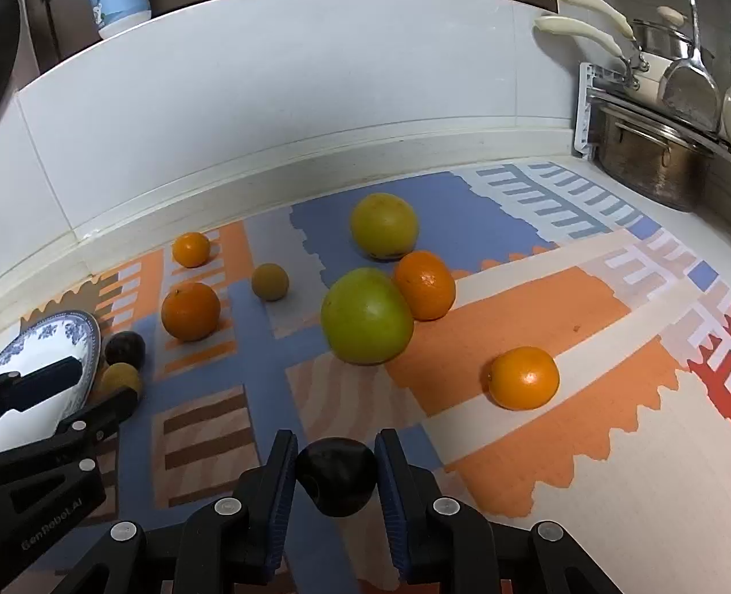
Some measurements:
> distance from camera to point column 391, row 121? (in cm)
It's about 38.1 cm away.
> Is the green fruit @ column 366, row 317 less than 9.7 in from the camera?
Yes.
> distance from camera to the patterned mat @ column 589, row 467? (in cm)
It's roughly 12.8 cm from the lens.
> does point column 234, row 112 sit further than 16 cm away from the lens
Yes.
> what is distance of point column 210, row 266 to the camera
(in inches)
Point column 210, row 266 sits about 11.3 in away.
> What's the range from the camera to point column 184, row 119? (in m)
It's about 0.289 m away.
